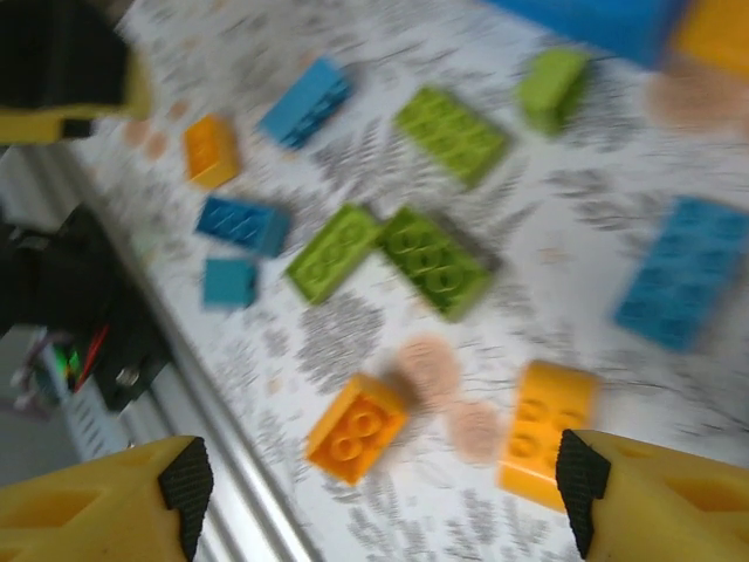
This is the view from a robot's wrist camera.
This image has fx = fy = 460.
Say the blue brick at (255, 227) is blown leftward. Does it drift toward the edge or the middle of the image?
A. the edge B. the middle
A. the edge
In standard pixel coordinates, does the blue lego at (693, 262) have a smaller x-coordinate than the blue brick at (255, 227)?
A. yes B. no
B. no
